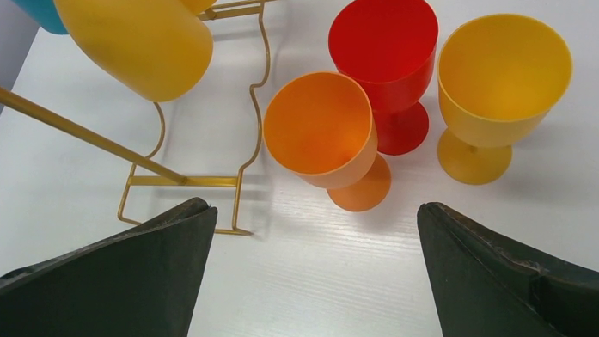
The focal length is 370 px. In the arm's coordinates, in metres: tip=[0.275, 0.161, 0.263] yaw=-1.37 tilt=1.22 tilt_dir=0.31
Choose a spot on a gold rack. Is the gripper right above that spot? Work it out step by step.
Gold rack: at (249, 7)
Where the gripper would land: (389, 258)
Offset right in the picture ~ -0.170 m
Offset up in the picture ~ 0.341 m
Picture right, in the arm's axes = (cos(yaw), sin(yaw)) = (cos(-1.37), sin(-1.37)) = (0.199, -0.980)
Picture up, in the arm's axes = (-sin(yaw), cos(yaw)) = (0.980, 0.199)
Move = offset right * picture right + offset up * picture up = -0.170 * (0.199, -0.980) + 0.341 * (0.980, 0.199) = (0.300, 0.234) m
New position = tip + move = (0.275, 0.161) + (0.300, 0.234) = (0.575, 0.395) m
Distance to move = sqrt(0.300**2 + 0.234**2) = 0.380 m
Lined up (within 0.02 m)? 0.380 >= 0.02, so no
